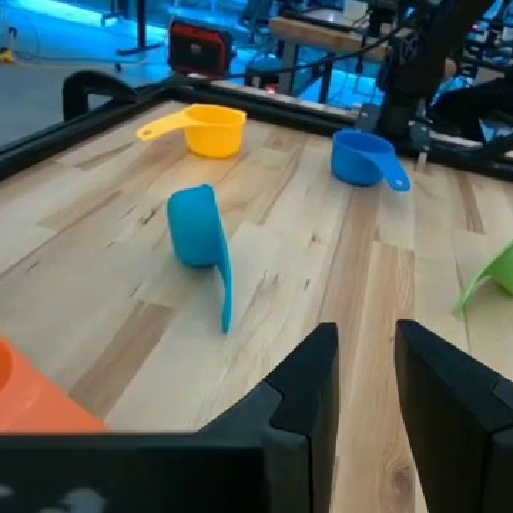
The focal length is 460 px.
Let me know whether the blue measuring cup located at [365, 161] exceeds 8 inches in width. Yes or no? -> no
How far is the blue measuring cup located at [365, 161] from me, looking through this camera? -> 22.6 inches
